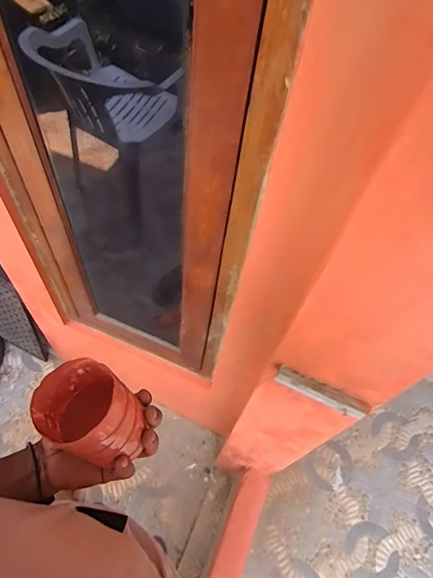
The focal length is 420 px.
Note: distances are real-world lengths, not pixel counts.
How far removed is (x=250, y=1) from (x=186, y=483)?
138.5cm

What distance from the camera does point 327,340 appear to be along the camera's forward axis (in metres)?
0.54

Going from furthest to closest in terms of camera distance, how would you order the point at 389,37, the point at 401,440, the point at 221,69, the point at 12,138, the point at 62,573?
the point at 401,440 → the point at 12,138 → the point at 221,69 → the point at 389,37 → the point at 62,573

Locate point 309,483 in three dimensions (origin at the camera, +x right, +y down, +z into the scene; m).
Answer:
(0.312, 0.652, 1.425)

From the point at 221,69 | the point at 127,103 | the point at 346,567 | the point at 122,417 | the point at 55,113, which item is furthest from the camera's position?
the point at 55,113

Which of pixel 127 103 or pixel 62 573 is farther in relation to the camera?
pixel 127 103

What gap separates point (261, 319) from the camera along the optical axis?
80.9cm

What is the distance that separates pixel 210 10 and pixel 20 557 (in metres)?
0.49

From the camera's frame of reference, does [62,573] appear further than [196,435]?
No

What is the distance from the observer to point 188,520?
4.459 ft

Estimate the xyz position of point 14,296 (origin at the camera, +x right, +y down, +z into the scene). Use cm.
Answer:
(-63.3, 2.4, 129.6)

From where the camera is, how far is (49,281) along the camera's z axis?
3.552 feet

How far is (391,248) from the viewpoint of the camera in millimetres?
375

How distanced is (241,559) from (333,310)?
37.27 inches

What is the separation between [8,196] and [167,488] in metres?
1.07

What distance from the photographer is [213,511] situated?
1366 millimetres

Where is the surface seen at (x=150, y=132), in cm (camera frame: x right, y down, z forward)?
(-27.8, -65.5, 176.0)

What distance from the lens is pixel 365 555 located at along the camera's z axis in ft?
4.39

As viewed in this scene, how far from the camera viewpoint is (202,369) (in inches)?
46.02

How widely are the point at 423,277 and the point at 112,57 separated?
248.9 cm

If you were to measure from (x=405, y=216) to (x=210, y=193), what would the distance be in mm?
316

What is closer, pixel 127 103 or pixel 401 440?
pixel 401 440

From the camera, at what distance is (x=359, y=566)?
1323 millimetres
